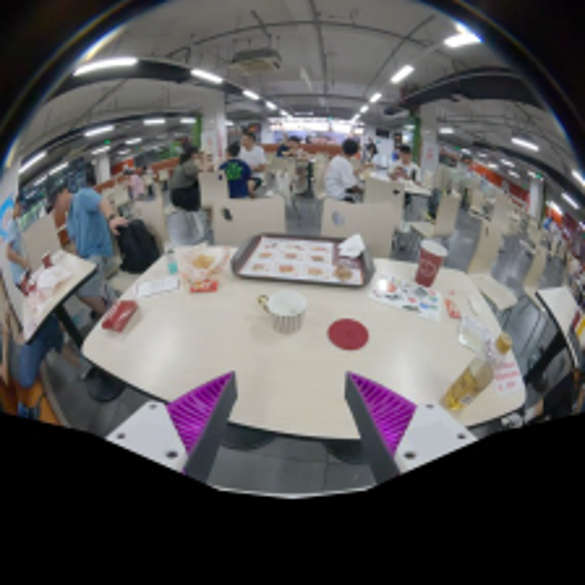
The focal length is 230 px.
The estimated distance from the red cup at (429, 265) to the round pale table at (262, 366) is 0.544 meters.
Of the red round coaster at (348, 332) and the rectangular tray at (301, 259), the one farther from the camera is the rectangular tray.
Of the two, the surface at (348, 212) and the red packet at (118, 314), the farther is the surface at (348, 212).
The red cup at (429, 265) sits 0.592 meters from the camera.
